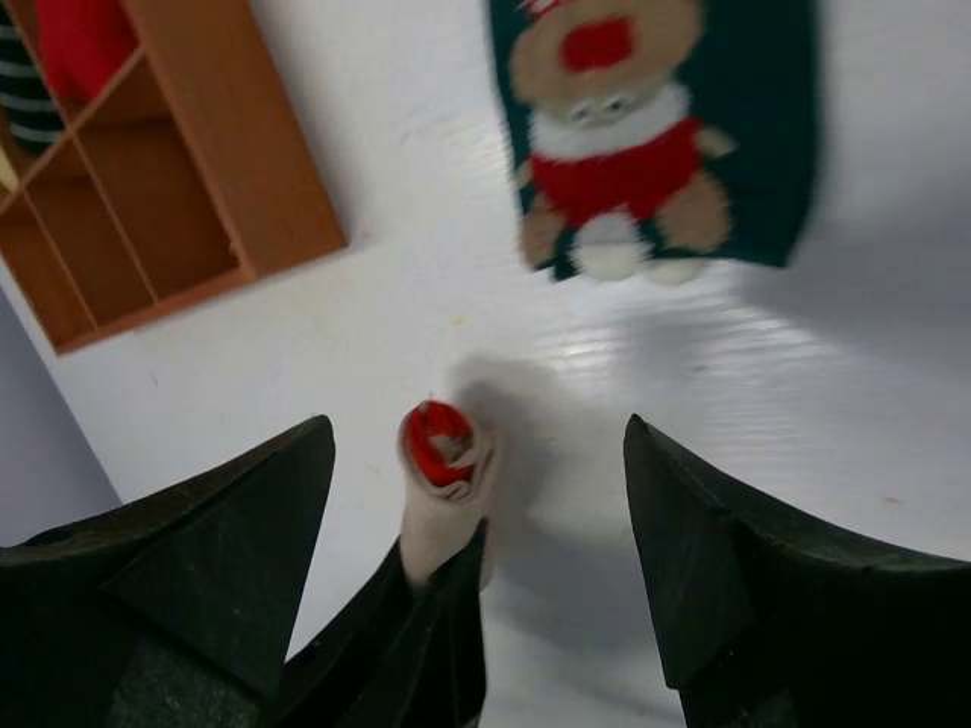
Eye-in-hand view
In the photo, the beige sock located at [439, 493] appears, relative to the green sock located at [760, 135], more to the left.
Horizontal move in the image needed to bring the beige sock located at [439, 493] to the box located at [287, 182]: left.
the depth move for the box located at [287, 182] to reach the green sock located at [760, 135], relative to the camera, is closer
